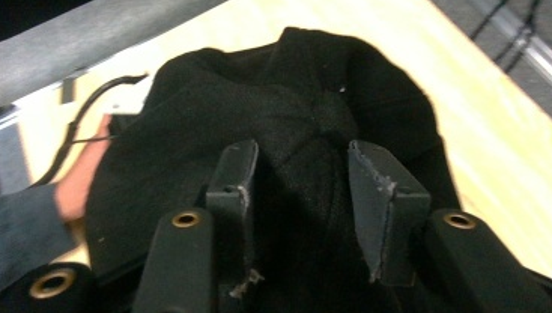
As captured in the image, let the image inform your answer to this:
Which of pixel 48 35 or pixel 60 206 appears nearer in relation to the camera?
pixel 60 206

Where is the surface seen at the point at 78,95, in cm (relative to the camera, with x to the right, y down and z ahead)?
(-28.7, -8.9, 46.8)

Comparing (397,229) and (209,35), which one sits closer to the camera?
(397,229)

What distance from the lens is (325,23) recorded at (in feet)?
1.522

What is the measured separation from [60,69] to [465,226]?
4.731ft

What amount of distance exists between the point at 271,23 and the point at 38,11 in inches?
43.18

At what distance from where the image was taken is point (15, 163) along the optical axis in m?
1.136

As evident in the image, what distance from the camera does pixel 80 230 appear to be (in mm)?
393

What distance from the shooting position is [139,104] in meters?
0.290

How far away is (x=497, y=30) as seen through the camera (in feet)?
3.781

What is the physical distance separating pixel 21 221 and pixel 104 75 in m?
0.230

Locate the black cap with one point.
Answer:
(291, 100)

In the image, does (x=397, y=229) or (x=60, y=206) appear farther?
(x=60, y=206)

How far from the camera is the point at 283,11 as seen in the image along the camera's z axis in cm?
48.0

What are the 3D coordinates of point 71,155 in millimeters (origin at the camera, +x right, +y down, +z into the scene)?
(-247, -1, 389)

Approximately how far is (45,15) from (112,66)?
3.193 feet

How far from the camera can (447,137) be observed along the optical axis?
388 mm

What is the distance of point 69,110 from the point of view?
1.515 ft
